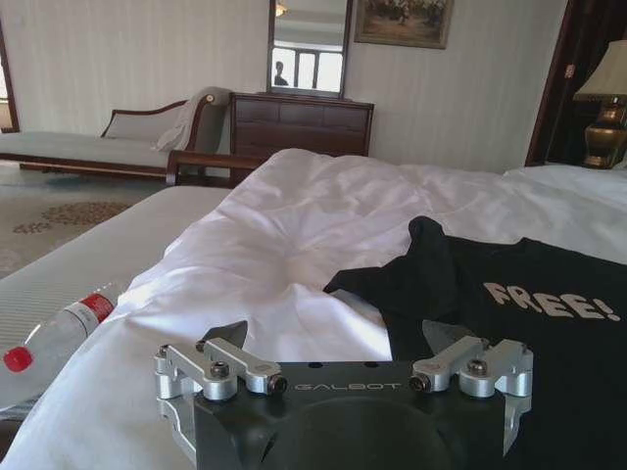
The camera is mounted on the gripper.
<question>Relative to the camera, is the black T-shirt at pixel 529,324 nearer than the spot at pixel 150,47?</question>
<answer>Yep</answer>
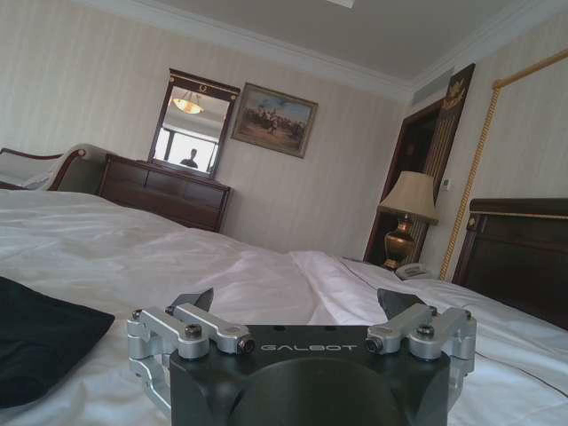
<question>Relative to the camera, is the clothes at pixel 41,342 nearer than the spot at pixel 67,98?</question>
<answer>Yep</answer>
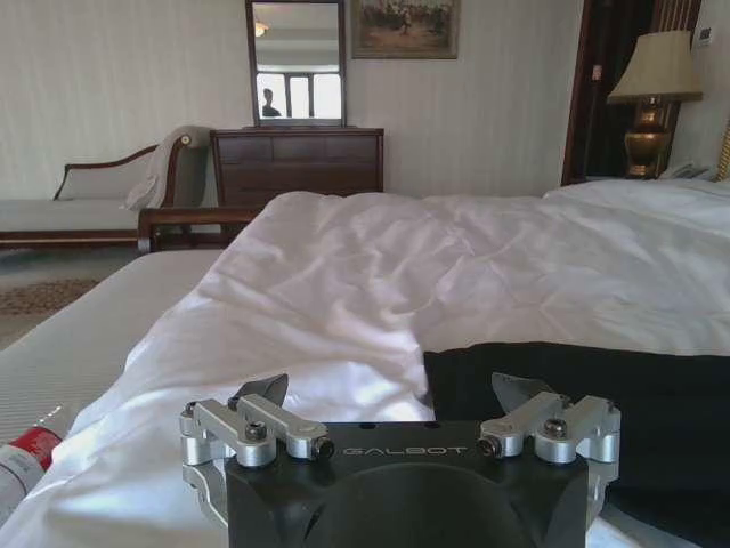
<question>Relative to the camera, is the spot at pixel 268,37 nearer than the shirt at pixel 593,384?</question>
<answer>Nope</answer>
